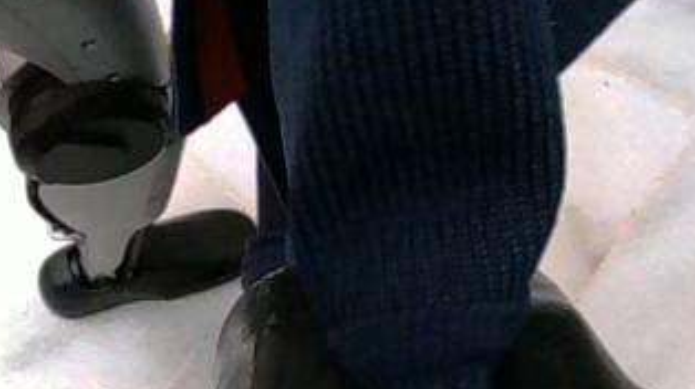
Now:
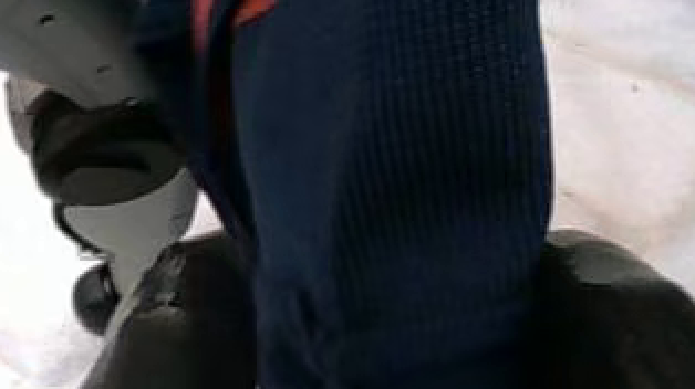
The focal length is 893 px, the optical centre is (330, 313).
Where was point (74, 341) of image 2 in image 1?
[39, 323]
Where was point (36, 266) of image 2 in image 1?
[0, 246]
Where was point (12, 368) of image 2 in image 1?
out of view
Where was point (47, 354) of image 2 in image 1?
[11, 336]
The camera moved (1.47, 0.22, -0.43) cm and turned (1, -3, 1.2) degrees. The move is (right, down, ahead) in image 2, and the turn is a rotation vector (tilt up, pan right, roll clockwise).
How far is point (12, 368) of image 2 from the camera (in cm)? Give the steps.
Match in image 1: out of view, so can't triangulate
Depth ≈ 80.4 cm
